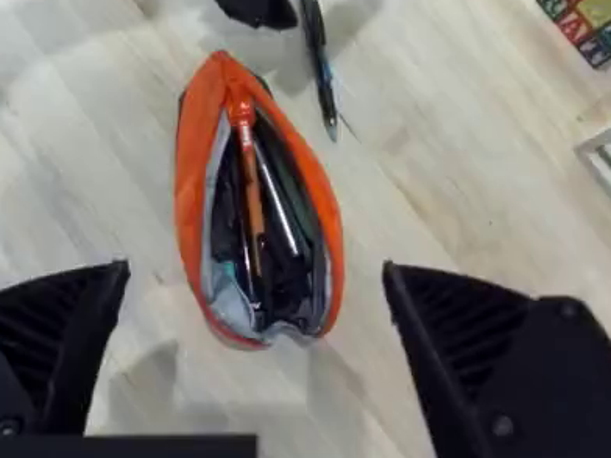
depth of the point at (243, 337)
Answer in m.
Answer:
about 0.406 meters
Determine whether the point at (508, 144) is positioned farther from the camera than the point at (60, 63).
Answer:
yes
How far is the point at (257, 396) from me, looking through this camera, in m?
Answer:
about 0.445 meters
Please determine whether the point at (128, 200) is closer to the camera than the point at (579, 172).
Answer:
yes
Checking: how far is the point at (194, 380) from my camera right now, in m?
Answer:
about 0.437 meters
